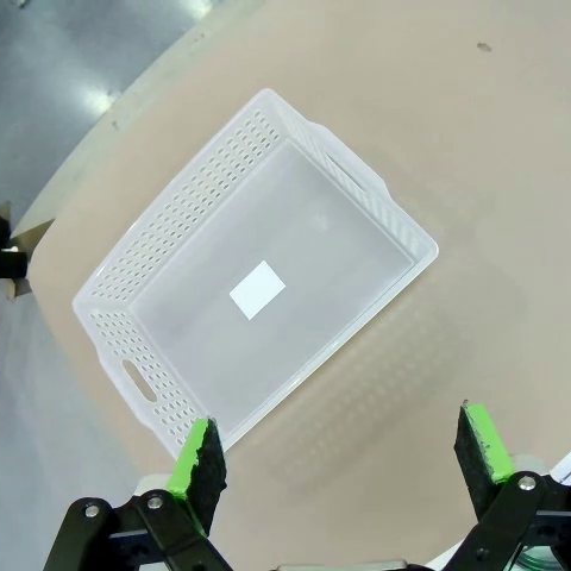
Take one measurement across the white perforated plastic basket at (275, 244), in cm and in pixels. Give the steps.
True size ≈ 21.2 cm
Edges: (159, 194), (321, 363)
Size in pixels = √((321 − 159)² + (363 − 194)²) = 234 px
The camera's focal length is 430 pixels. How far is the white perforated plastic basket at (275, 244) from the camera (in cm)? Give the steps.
Distance = focal length × true size ÷ size in pixels = 430 × 21.2 ÷ 234 = 39.0 cm
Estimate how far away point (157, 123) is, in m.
0.46
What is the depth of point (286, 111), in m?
0.35
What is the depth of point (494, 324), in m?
0.37
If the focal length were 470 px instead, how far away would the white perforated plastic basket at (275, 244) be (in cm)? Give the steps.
Distance = focal length × true size ÷ size in pixels = 470 × 21.2 ÷ 234 = 42.6 cm
